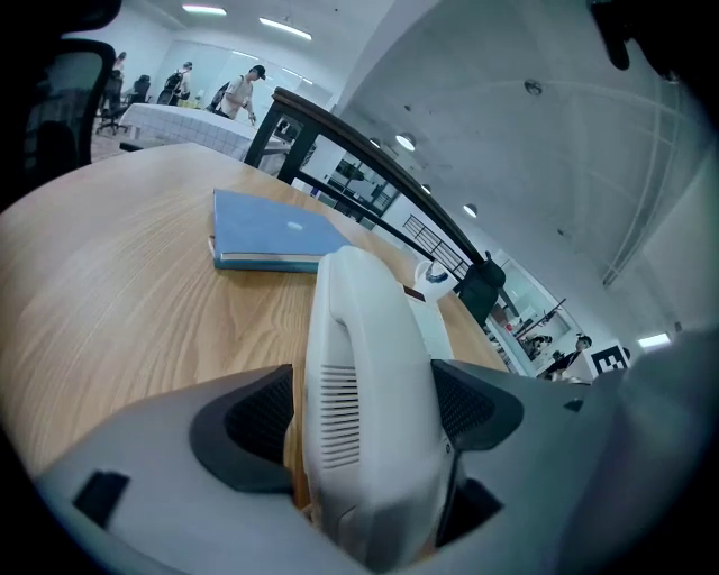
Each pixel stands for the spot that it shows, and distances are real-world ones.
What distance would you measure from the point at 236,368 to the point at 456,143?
16.347ft

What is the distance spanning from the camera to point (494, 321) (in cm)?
131.5

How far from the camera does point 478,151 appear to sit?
8.900 feet

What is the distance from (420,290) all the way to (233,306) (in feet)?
1.22

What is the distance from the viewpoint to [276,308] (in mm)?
149

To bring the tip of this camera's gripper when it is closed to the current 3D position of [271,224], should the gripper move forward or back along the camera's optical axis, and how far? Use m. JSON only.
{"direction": "forward", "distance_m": 0.090}

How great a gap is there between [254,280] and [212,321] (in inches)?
2.42

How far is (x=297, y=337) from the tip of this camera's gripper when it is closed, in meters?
0.07

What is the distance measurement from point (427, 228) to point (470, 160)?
332.8 centimetres

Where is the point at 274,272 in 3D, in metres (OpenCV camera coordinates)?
(-0.098, -0.014, 0.178)

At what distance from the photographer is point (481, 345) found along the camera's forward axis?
0.49 metres

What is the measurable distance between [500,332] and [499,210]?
4493mm

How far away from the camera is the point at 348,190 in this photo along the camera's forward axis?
5.90 m

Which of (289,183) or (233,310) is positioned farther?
(289,183)

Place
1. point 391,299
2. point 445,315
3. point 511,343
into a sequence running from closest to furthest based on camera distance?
point 391,299 < point 445,315 < point 511,343

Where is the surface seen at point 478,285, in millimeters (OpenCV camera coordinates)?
(827, 8, 1075)

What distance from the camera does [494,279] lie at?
1.06m

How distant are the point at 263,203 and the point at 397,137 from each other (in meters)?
4.47

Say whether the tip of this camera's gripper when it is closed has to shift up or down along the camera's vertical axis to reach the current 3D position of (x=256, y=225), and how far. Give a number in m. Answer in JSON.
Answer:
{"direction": "up", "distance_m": 0.126}

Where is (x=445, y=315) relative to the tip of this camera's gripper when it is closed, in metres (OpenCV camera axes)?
(0.234, 0.035, 0.350)

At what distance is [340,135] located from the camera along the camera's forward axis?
1.599 feet

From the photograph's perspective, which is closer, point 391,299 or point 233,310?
point 391,299

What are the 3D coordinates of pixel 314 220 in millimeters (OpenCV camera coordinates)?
(-87, -116, 291)

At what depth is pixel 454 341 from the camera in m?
0.36

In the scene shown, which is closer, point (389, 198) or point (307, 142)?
point (307, 142)

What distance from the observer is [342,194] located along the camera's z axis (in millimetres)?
660

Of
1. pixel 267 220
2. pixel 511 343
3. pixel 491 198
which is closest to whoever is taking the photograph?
pixel 267 220
